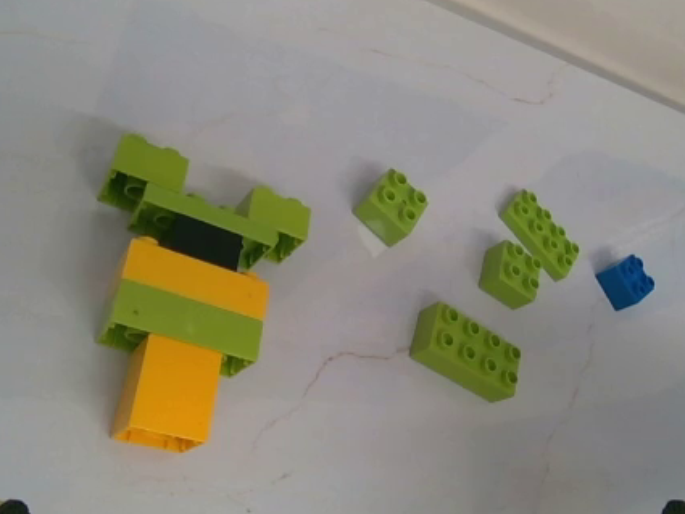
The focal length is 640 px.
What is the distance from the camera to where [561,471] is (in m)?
0.38

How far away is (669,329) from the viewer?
0.50 m

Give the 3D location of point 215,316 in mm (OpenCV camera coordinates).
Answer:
(-53, 25, 264)

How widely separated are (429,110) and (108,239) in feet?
0.81

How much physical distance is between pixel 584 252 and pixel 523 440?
0.561 feet

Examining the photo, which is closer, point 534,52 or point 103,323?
point 103,323

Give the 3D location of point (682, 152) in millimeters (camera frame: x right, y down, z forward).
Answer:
(332, -102, 627)

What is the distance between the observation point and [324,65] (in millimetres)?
406

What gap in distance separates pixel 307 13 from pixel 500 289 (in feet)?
0.70

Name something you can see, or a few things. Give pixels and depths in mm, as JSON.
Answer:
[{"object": "small blue brick", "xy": [626, 282], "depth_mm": 461}]

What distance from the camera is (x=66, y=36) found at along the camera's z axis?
1.047 ft

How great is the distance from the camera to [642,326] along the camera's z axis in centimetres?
48.1

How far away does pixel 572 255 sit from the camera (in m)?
0.45

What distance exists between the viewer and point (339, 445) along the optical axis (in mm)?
307

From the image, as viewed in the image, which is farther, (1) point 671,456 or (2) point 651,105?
(2) point 651,105

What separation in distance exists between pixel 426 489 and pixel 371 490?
0.03 metres

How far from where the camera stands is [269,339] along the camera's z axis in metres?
0.31

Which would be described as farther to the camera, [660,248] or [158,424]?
[660,248]
